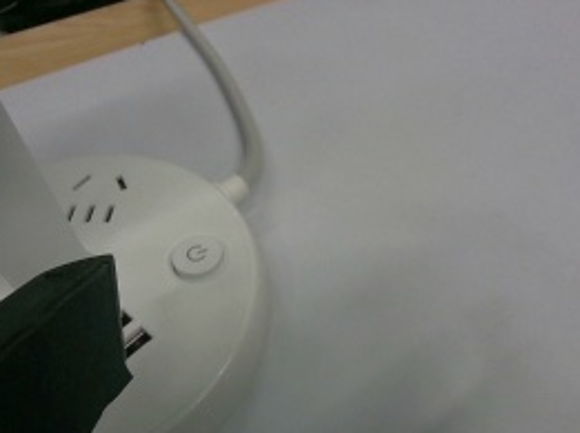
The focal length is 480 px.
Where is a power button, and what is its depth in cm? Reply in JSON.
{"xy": [201, 249], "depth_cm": 14.9}
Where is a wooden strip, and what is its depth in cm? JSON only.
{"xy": [41, 49], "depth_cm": 30.8}
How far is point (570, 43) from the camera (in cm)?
28.1
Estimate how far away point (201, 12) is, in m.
0.303
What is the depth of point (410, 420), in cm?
14.8
